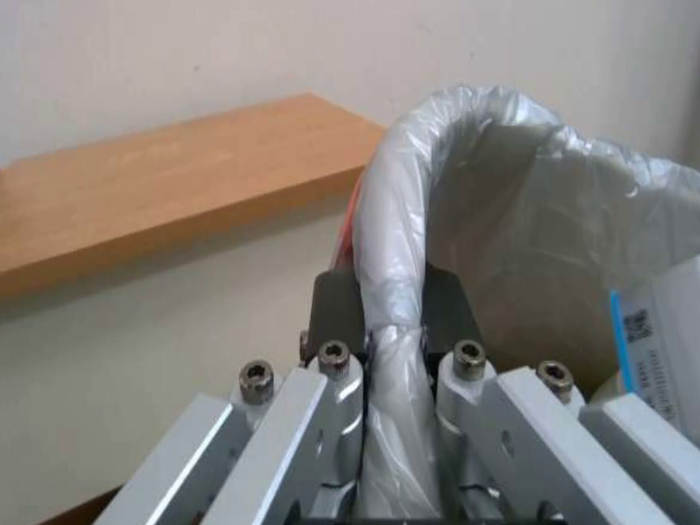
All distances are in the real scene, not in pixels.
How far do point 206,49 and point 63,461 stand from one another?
436 millimetres

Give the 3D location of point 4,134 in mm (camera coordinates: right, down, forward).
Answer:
(-448, -124, 490)

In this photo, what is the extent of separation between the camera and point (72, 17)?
1.587ft

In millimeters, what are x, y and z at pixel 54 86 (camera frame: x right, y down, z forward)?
(-388, -173, 497)

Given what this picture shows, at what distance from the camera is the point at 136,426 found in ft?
0.990

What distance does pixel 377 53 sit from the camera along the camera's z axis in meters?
0.660

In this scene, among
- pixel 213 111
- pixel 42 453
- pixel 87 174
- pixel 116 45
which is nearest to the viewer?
pixel 42 453

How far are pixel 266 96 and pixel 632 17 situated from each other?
84.1 cm

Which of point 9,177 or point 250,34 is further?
point 250,34

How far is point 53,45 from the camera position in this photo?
0.485 m

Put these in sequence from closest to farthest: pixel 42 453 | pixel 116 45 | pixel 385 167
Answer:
pixel 385 167 → pixel 42 453 → pixel 116 45

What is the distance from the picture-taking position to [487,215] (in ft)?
0.516

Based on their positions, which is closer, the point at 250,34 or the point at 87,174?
the point at 87,174

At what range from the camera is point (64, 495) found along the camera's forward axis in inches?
11.63

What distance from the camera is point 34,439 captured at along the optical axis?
0.272 meters

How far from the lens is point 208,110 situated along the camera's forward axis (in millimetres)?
579

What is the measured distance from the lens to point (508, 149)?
135mm

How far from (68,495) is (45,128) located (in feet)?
1.278

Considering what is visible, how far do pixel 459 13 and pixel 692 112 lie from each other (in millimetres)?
817

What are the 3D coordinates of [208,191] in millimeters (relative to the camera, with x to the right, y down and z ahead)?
(-106, -40, 290)

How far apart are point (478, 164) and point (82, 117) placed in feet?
1.881

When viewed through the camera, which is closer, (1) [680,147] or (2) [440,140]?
(2) [440,140]

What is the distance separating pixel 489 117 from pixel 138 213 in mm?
244
